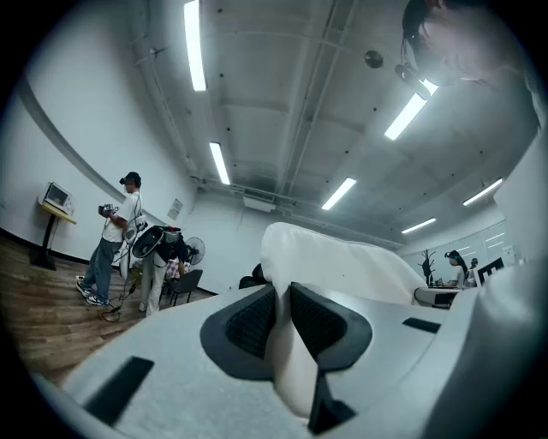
please estimate depth for the surface at (246, 140)
Roughly is fine.
2.5 meters

Give me the depth of the surface at (247, 129). Roughly is fine.
2.3 meters

From this vantage point, how far off is the surface at (382, 160)? Roughly is fine.
2.3 meters

the depth at the surface at (181, 212)? Roughly is fine.
3.4 meters

Work out how far the surface at (181, 212) is from the surface at (247, 129). Roughly is fine.
3.0 meters

